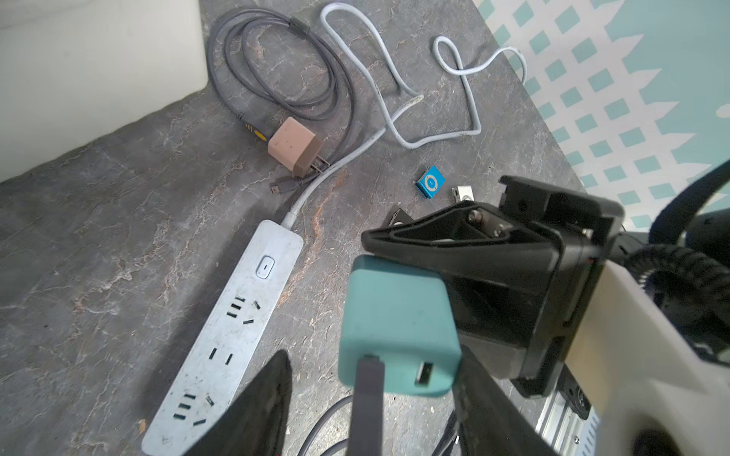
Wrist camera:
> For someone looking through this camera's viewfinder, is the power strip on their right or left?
left
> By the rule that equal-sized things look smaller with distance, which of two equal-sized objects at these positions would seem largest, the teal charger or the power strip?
the teal charger
